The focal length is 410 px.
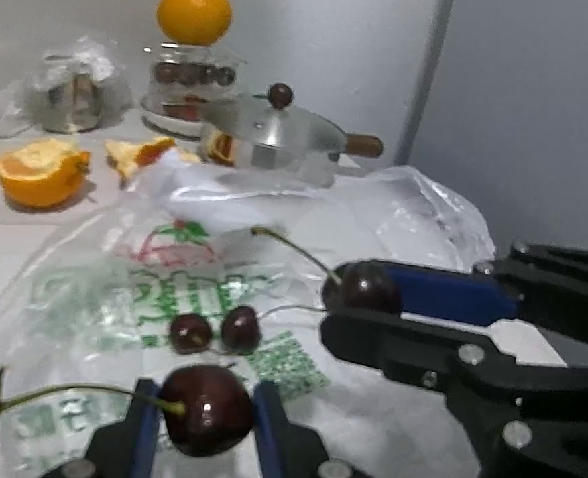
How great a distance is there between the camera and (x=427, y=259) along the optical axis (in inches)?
10.97

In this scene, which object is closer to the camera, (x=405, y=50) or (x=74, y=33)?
(x=74, y=33)

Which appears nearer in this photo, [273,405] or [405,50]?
[273,405]

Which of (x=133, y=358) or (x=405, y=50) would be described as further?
(x=405, y=50)

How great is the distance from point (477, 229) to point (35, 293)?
268 millimetres

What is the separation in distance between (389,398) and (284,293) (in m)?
0.108

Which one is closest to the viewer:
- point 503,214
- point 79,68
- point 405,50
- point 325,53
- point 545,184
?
point 79,68

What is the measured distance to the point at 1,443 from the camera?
146mm

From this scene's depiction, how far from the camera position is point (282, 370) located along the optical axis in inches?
9.74

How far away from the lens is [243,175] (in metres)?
0.244

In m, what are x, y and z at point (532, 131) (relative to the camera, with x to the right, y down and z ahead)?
(0.322, -0.148, 0.469)

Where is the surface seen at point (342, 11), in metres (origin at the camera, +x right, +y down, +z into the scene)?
(0.112, -0.429, 0.695)

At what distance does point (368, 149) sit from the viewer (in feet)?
1.642

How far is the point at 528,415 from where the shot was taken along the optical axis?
8.2 cm

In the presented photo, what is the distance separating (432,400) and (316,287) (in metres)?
0.115

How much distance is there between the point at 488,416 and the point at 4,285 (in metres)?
0.295

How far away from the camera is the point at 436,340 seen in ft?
0.353

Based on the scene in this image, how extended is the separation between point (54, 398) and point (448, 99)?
633mm

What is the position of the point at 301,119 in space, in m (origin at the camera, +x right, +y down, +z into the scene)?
(0.012, -0.136, 0.460)

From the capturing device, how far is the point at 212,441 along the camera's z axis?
0.324 feet

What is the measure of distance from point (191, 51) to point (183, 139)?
0.390ft

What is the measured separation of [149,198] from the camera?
0.742 ft

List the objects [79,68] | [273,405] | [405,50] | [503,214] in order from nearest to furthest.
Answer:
1. [273,405]
2. [79,68]
3. [503,214]
4. [405,50]
